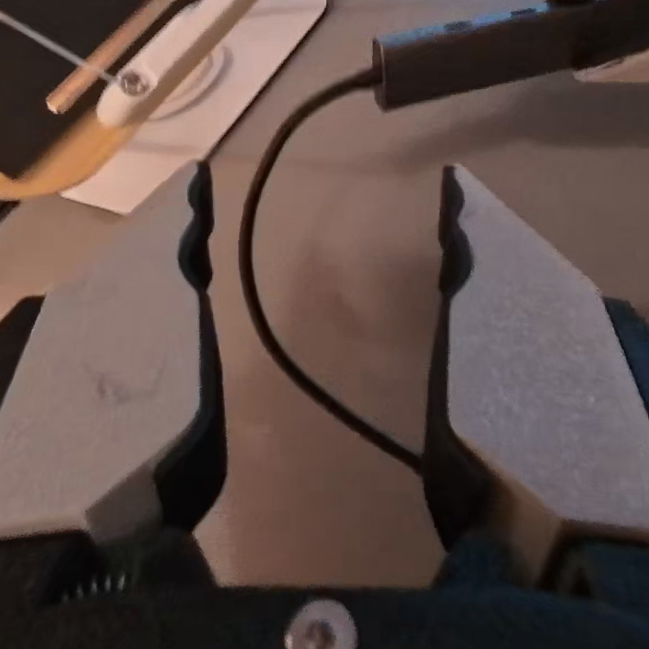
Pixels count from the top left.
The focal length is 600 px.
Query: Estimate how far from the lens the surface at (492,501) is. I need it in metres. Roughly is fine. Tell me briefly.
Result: From where the picture was taken, the surface at (492,501) is about 0.07 m away.
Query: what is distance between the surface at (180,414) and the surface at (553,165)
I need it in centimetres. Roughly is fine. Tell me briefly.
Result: Measured in 3D, the distance from the surface at (180,414) to the surface at (553,165) is 24 cm.
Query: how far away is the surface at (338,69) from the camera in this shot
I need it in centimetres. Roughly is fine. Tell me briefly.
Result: The distance from the camera to the surface at (338,69) is 36 cm.
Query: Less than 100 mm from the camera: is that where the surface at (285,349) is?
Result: no
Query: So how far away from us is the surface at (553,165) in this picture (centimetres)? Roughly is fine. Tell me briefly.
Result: From the viewpoint of this photo, the surface at (553,165) is 26 cm away.
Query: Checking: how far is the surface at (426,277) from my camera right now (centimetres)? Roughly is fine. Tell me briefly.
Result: From the lens, the surface at (426,277) is about 26 cm away.
